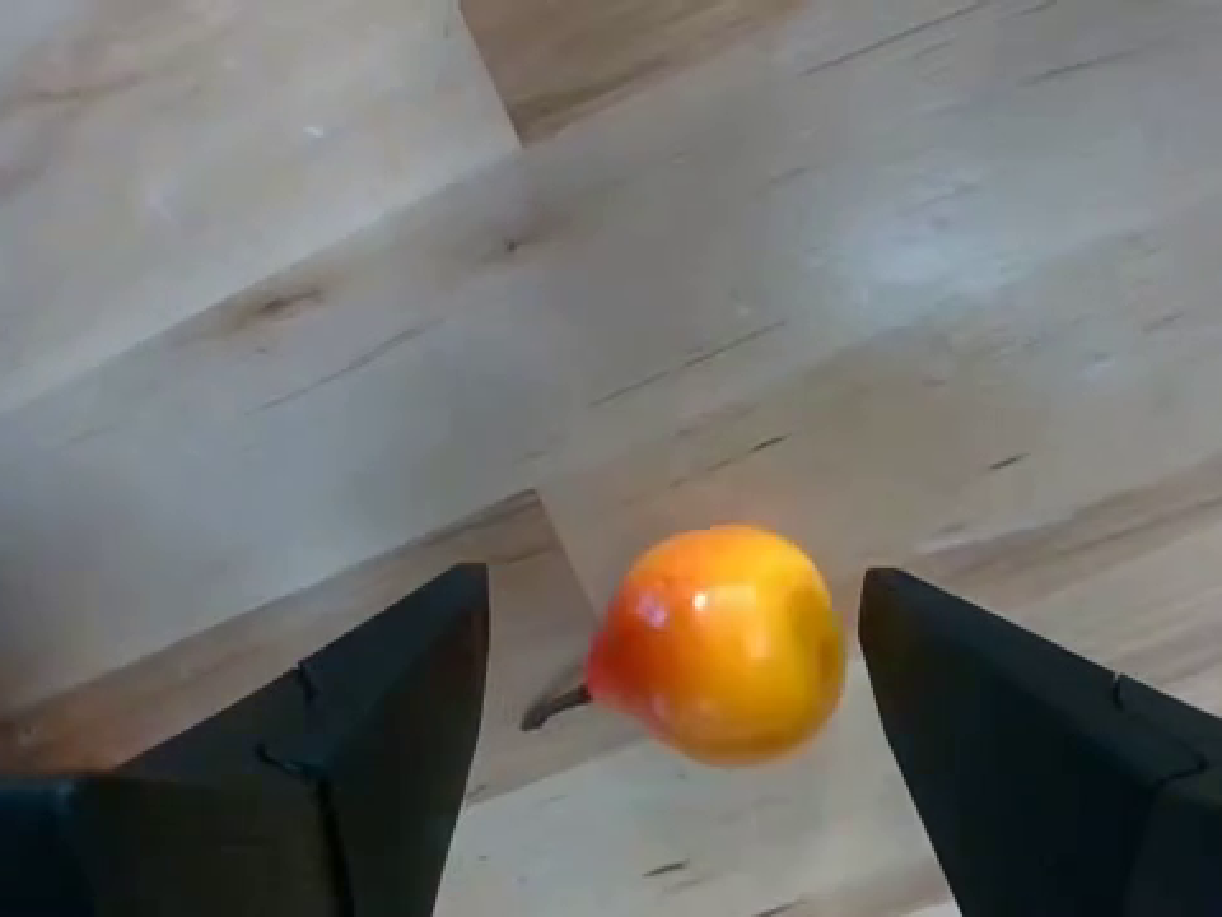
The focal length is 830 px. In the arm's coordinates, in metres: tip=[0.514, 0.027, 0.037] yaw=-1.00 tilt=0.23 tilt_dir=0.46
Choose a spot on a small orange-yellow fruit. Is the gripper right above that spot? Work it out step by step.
Small orange-yellow fruit: pixel (716, 640)
Spot straight below the gripper: (667, 604)
Gap right in the image ≈ 0.006 m
Gap up in the image ≈ -0.004 m
Image right, in the arm's axes = (cos(yaw), sin(yaw)) = (cos(-1.00), sin(-1.00)) = (0.540, -0.841)
Image up, in the arm's axes = (-sin(yaw), cos(yaw)) = (0.841, 0.540)
Move = gap right × image right + gap up × image up = 0.006 × (0.540, -0.841) + (-0.004) × (0.841, 0.540) = (0.000, -0.007) m
Goal = tip + move = (0.514, 0.027) + (0.000, -0.007) = (0.514, 0.020) m
Distance to move = √(0.000² + (-0.007)²) = 0.007 m
Lined up (within 0.02 m)? 0.007 < 0.02, so yes
